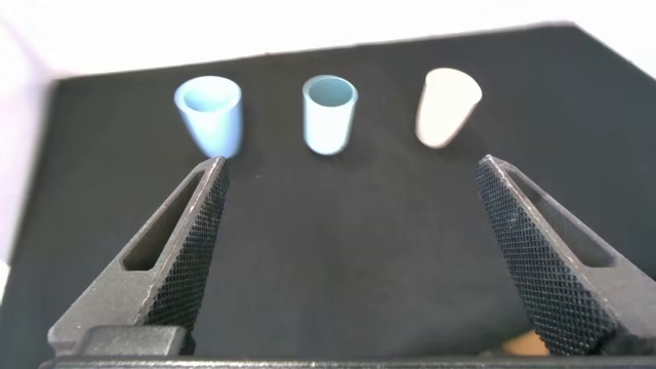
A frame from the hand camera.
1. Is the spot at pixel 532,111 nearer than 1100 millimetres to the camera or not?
yep
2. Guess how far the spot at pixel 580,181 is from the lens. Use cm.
~51.2 centimetres
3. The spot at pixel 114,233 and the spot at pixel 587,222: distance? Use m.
~0.644 metres
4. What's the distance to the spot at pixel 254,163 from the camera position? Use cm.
~50.0 centimetres
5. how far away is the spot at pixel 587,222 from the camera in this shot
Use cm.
~46.5 centimetres
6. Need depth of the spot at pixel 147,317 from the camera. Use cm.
~6.9 centimetres
